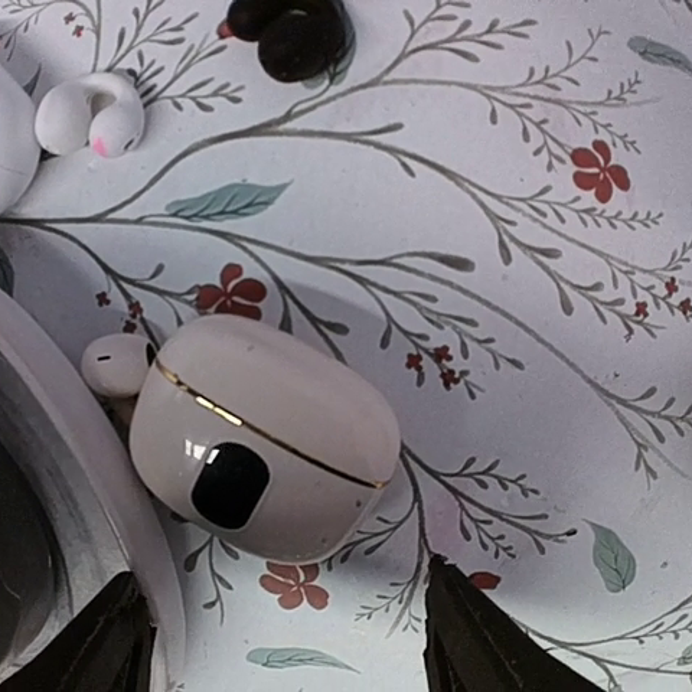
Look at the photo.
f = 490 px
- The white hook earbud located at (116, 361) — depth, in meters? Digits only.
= 0.104
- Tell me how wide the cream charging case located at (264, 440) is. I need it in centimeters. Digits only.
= 5.1
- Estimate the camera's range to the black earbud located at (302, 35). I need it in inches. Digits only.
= 3.4
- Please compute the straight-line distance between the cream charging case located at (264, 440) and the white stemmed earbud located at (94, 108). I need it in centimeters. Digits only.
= 8.7
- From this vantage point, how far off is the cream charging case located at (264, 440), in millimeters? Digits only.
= 87
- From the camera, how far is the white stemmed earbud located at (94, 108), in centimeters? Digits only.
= 10.5
